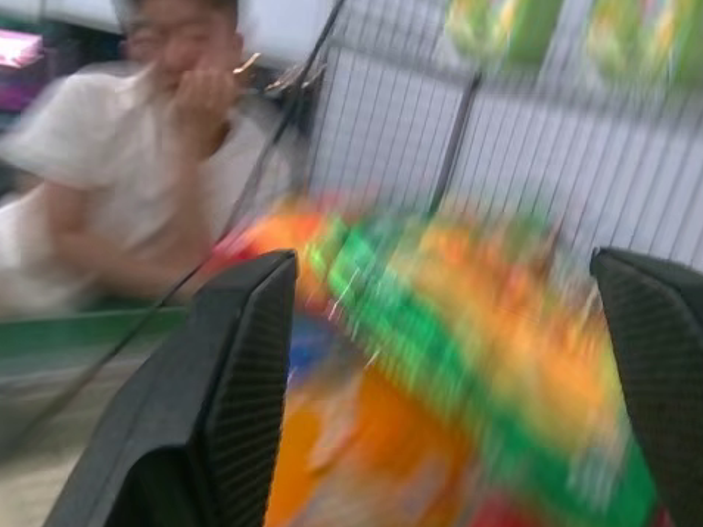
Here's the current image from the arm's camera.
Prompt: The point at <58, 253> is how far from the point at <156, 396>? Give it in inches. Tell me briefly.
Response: Just about 37.9 in.

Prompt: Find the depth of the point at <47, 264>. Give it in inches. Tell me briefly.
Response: 36.5 in from the camera.

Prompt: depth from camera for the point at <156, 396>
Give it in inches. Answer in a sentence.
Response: Its depth is about 2.6 in.

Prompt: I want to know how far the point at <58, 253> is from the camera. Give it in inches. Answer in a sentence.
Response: That's 36.5 in.

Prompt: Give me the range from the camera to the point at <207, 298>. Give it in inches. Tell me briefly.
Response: About 3.2 in from the camera.

